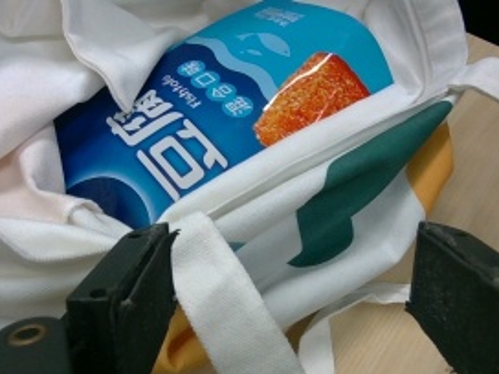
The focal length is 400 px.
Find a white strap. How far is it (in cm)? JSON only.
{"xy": [232, 321], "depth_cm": 12.4}
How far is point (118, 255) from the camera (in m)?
0.082
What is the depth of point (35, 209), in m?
0.179
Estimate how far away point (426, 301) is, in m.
0.093
